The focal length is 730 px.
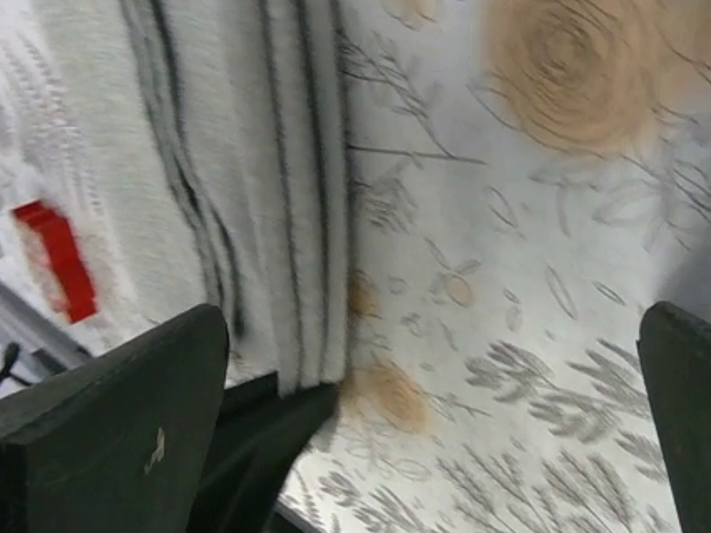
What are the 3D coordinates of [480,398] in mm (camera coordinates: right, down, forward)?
(37, 38, 209)

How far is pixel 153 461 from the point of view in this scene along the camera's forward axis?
0.116m

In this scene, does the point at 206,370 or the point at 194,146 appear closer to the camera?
the point at 206,370

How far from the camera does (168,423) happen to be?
0.122 m

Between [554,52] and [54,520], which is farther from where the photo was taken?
[554,52]

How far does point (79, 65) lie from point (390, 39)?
16.9cm

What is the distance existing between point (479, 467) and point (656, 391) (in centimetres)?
10.1

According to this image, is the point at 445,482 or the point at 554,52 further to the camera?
the point at 445,482

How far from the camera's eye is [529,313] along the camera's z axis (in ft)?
0.585

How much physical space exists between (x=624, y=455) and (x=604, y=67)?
0.096 metres

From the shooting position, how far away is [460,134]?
0.555 feet

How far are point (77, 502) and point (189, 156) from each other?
7.03 inches

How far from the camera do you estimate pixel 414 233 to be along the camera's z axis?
19.9cm

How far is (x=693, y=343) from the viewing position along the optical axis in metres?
0.114

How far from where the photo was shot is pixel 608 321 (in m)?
0.159

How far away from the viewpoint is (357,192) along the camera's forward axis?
0.211 metres

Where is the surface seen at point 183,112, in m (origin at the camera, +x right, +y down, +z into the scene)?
(-0.058, -0.053, 0.251)

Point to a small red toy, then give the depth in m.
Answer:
(56, 256), 0.445 m
